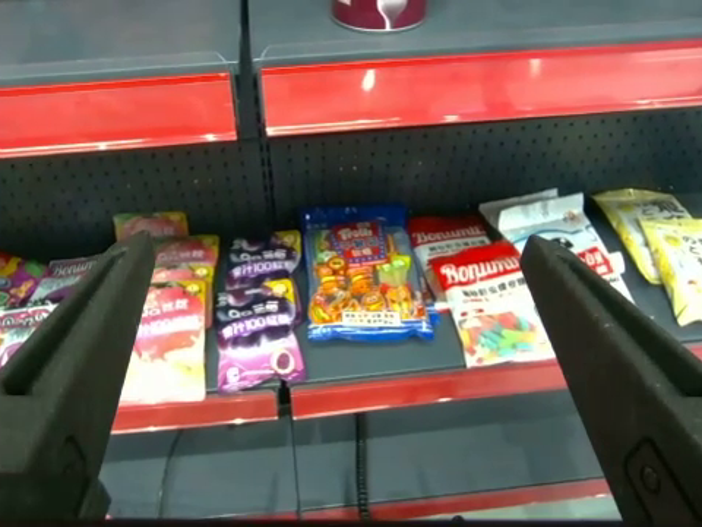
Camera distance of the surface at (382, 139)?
Approximately 69.7 cm

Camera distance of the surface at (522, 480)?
Approximately 94.7 cm

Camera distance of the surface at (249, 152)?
Approximately 67.2 cm

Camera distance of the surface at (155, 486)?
Approximately 86.6 cm

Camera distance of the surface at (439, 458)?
Approximately 95.4 cm

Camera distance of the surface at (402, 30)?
Approximately 31.9 cm

